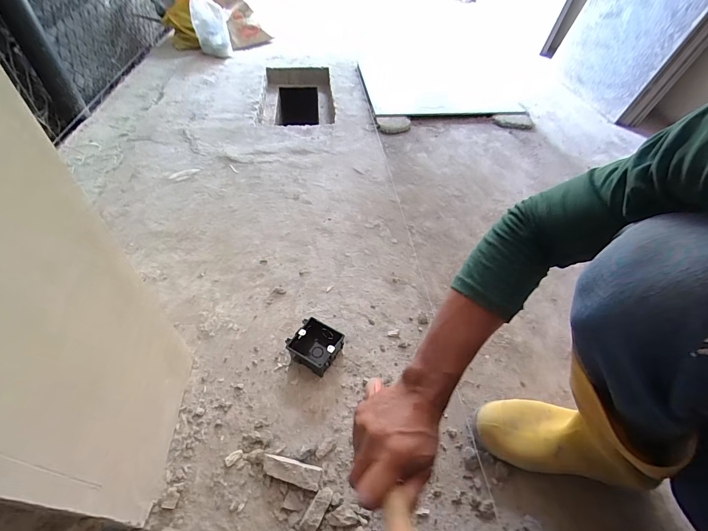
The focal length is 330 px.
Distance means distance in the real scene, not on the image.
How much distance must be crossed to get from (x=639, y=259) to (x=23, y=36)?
162.1 cm

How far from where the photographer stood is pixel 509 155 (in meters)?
1.142

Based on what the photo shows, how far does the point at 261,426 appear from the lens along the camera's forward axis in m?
0.531

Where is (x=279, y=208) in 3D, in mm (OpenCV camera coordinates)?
(-204, -157, 911)

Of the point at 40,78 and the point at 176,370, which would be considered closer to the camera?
the point at 176,370

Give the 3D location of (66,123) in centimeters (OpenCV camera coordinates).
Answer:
(-103.9, -51.3, 120.1)

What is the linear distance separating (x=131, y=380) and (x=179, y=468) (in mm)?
174

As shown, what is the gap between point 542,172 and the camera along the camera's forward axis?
1078 millimetres

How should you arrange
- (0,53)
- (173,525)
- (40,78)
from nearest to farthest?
(173,525)
(0,53)
(40,78)

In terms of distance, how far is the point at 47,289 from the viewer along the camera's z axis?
0.294 m

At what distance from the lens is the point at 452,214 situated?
0.911 meters

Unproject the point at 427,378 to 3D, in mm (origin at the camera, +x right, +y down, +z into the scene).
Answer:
(82, 126, 370)

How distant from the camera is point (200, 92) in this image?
138.8 cm

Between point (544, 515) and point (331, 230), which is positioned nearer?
point (544, 515)

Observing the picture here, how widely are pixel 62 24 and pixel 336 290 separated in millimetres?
1486

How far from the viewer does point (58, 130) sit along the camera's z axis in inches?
46.88

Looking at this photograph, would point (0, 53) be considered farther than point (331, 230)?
Yes

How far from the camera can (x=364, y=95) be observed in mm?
1427

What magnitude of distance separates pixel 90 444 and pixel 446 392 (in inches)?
14.83

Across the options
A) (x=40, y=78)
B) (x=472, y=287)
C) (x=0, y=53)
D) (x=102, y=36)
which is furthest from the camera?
(x=102, y=36)

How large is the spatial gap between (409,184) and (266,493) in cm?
82.8

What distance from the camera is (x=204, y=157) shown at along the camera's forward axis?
106.1cm

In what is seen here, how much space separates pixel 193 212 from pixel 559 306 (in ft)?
3.036
